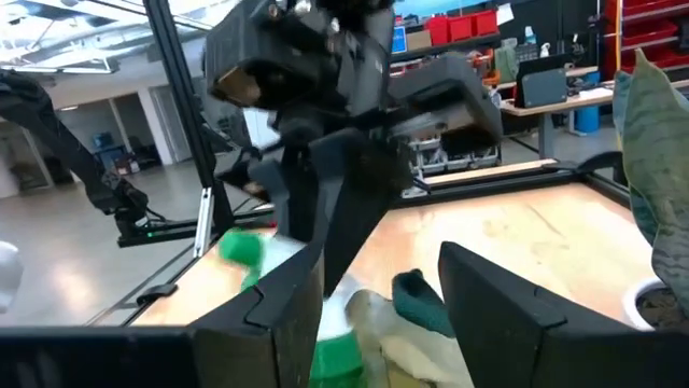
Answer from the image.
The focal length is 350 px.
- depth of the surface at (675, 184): 6.9 in
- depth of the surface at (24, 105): 25.7 in
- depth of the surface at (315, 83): 7.0 in
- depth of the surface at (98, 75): 187.5 in
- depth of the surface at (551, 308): 2.5 in
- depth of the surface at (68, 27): 164.0 in
